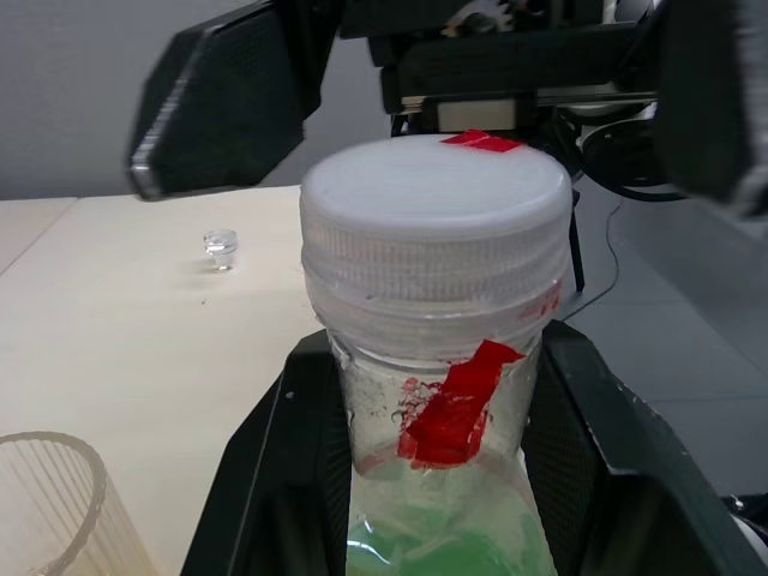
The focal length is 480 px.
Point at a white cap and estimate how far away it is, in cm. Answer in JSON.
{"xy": [436, 240], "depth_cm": 5.3}
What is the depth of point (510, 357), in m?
0.06
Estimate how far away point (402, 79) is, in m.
0.11
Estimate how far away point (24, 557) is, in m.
0.16
